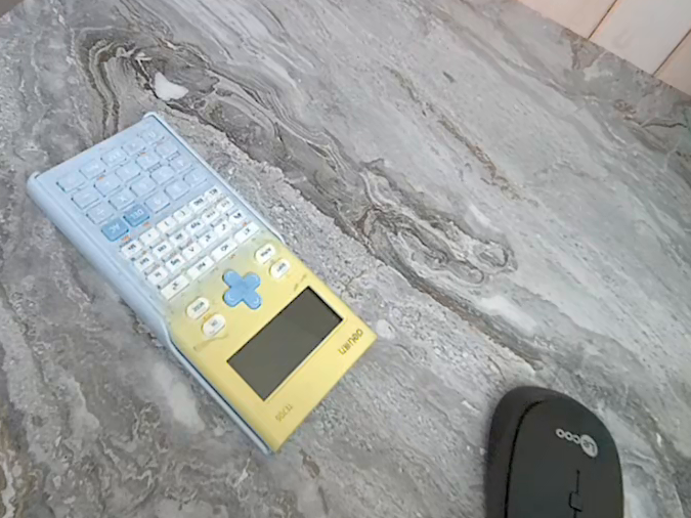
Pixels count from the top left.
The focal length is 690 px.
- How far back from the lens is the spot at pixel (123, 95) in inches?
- around 14.6 inches
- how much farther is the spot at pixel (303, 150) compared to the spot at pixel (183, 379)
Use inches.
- around 4.1 inches
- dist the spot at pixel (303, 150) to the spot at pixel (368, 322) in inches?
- around 4.2 inches
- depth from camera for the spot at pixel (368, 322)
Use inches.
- around 13.9 inches
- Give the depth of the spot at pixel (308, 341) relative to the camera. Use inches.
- around 12.4 inches
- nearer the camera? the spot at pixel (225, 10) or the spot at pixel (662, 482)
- the spot at pixel (662, 482)
